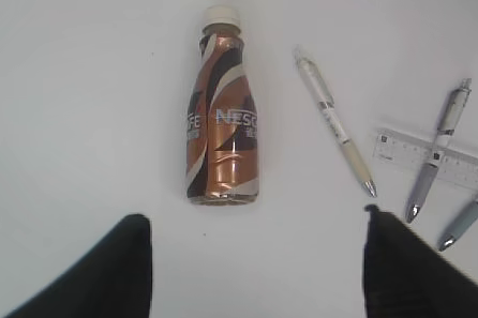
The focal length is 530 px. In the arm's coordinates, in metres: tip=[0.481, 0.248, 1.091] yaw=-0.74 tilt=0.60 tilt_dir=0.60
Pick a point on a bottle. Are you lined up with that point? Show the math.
Bottle: pixel (221, 116)
Spot straight below the gripper: (192, 233)
Error right in the image ≈ 0.016 m
Error up in the image ≈ 0.088 m
Image right, in the arm's axes = (cos(yaw), sin(yaw)) = (cos(-0.74), sin(-0.74)) = (0.738, -0.674)
Image up, in the arm's axes = (-sin(yaw), cos(yaw)) = (0.674, 0.738)
Move = error right × image right + error up × image up = 0.016 × (0.738, -0.674) + 0.088 × (0.674, 0.738) = (0.071, 0.054) m
Goal = tip + move = (0.481, 0.248) + (0.071, 0.054) = (0.552, 0.302) m
Length of the move = √(0.071² + 0.054²) = 0.089 m
Lined up (within 0.02 m)? 0.089 ≥ 0.02, so no
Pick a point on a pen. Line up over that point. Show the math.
Pen: pixel (309, 71)
Spot straight below the gripper: (192, 233)
Error right in the image ≈ 0.099 m
Error up in the image ≈ 0.142 m
Image right, in the arm's axes = (cos(yaw), sin(yaw)) = (cos(-0.74), sin(-0.74)) = (0.738, -0.674)
Image up, in the arm's axes = (-sin(yaw), cos(yaw)) = (0.674, 0.738)
Move = error right × image right + error up × image up = 0.099 × (0.738, -0.674) + 0.142 × (0.674, 0.738) = (0.169, 0.038) m
Goal = tip + move = (0.481, 0.248) + (0.169, 0.038) = (0.650, 0.286) m
Length of the move = √(0.169² + 0.038²) = 0.173 m
Lined up before moving (within 0.02 m)? 0.173 ≥ 0.02, so no
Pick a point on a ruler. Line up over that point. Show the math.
Ruler: pixel (466, 171)
Spot straight below the gripper: (192, 233)
Error right in the image ≈ 0.245 m
Error up in the image ≈ 0.055 m
Image right, in the arm's axes = (cos(yaw), sin(yaw)) = (cos(-0.74), sin(-0.74)) = (0.738, -0.674)
Image up, in the arm's axes = (-sin(yaw), cos(yaw)) = (0.674, 0.738)
Move = error right × image right + error up × image up = 0.245 × (0.738, -0.674) + 0.055 × (0.674, 0.738) = (0.218, -0.125) m
Goal = tip + move = (0.481, 0.248) + (0.218, -0.125) = (0.699, 0.123) m
Length of the move = √(0.218² + (-0.125)²) = 0.251 m
Lined up before moving (within 0.02 m)? 0.251 ≥ 0.02, so no
